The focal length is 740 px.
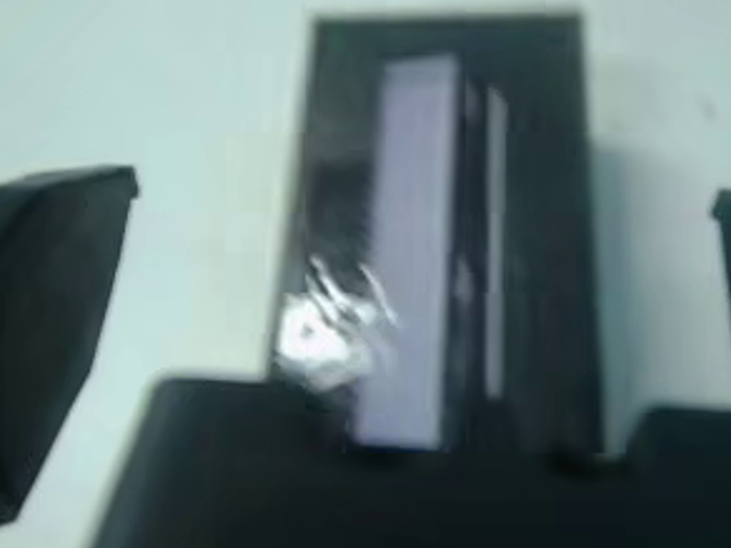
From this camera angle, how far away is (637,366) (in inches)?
6.03

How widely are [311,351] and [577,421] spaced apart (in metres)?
0.052

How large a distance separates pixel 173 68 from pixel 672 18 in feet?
0.462

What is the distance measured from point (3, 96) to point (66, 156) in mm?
34

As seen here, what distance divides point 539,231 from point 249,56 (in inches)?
4.33

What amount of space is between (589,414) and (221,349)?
8.6 cm

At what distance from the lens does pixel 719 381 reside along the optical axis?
0.148 metres

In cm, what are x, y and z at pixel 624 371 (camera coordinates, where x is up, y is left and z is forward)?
(-2.1, -5.5, 15.3)

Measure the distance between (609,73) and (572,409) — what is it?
0.099 metres

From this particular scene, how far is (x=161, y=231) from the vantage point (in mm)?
193

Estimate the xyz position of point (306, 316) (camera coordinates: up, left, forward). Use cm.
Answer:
(-0.9, 1.2, 15.0)

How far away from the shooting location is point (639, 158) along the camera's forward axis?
0.175 metres

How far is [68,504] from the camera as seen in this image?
0.165 m

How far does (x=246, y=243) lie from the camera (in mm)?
187

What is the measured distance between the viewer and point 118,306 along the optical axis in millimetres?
185

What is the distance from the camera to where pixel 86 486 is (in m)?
0.166

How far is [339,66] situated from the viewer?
17.8 cm

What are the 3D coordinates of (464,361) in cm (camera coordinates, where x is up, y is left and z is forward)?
(-1.7, -1.9, 13.9)
